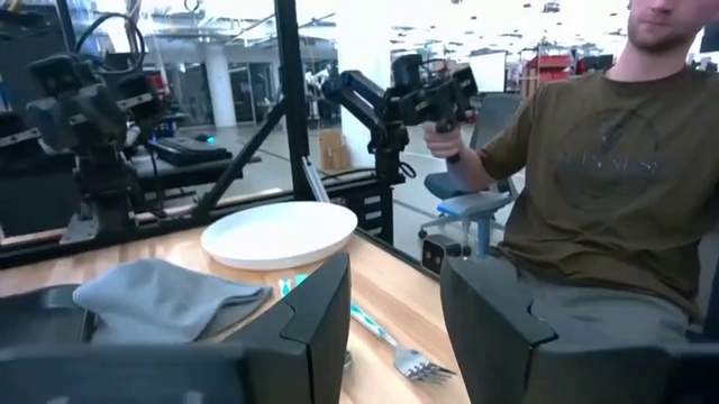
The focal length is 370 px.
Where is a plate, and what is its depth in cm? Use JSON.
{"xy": [278, 236], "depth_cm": 63.9}
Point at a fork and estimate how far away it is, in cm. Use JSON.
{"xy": [416, 366], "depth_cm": 32.8}
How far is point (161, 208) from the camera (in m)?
0.716
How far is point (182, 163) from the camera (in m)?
0.990
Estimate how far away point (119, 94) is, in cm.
47.7
